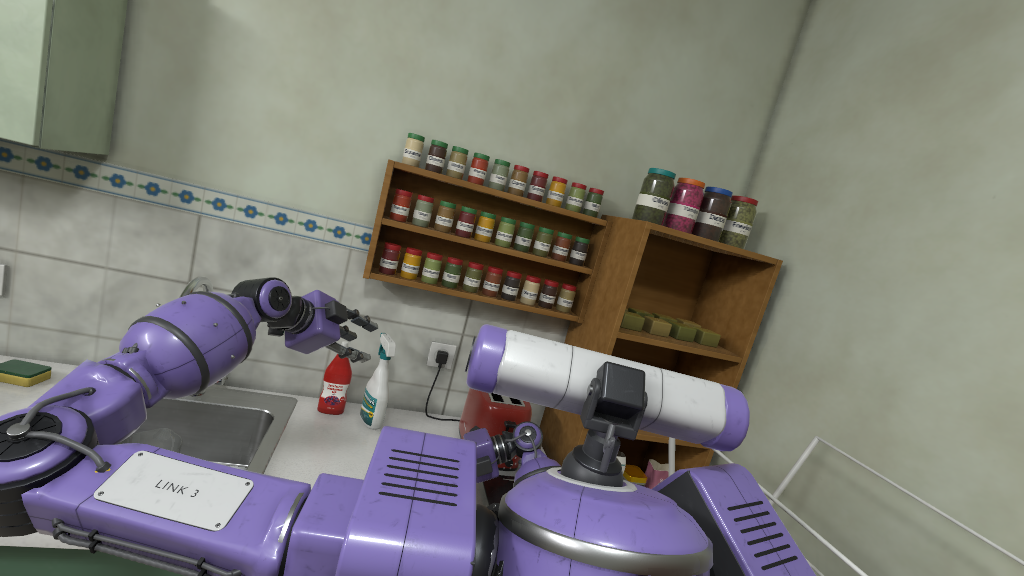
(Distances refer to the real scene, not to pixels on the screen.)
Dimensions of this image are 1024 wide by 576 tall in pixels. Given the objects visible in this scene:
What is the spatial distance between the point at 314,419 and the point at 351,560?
3.538ft

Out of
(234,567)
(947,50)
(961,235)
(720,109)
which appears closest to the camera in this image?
(234,567)

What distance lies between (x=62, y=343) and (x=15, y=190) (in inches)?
16.21

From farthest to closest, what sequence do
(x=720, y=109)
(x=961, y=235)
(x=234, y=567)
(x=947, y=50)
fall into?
1. (x=720, y=109)
2. (x=947, y=50)
3. (x=961, y=235)
4. (x=234, y=567)

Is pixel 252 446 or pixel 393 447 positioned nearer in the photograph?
pixel 393 447

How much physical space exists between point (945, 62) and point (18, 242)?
2.365m

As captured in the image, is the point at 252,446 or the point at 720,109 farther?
the point at 720,109

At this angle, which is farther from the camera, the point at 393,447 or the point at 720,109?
the point at 720,109

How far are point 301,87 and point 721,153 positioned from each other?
1.353 metres

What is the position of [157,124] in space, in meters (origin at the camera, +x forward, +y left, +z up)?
(1.210, 0.931, 0.429)

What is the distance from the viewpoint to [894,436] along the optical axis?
1048mm

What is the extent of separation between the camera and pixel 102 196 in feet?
3.980

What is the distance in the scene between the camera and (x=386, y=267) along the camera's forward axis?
4.410ft

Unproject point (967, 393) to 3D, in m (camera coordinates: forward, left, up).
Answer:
(0.940, -0.929, -0.215)

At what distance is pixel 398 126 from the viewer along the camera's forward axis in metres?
1.346

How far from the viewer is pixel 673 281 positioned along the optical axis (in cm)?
165.5

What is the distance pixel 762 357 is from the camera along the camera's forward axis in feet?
4.722

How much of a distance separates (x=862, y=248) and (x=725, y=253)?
1.335ft

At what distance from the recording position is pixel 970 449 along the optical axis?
91.7 cm

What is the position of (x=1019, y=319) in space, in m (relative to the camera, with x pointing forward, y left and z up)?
(0.888, -0.978, -0.061)

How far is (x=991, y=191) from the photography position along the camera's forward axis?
3.192 feet

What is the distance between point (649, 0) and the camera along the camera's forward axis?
1.433 meters

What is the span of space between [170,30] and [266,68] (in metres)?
0.229
